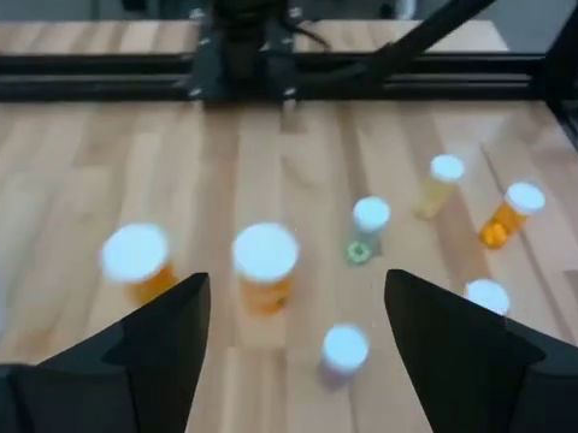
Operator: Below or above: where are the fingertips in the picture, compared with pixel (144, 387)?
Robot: In the picture, the fingertips are above pixel (144, 387).
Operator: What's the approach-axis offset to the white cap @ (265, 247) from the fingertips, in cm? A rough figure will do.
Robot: 15 centimetres or so.
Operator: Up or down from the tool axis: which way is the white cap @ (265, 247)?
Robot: Move the gripper down.
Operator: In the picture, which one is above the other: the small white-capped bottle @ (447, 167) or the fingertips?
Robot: In the picture, the small white-capped bottle @ (447, 167) is above the fingertips.
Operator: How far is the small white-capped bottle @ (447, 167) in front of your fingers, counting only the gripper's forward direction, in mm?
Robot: 220 millimetres forward.
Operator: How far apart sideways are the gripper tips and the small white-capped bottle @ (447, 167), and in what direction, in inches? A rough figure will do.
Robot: Around 6 inches to the right.
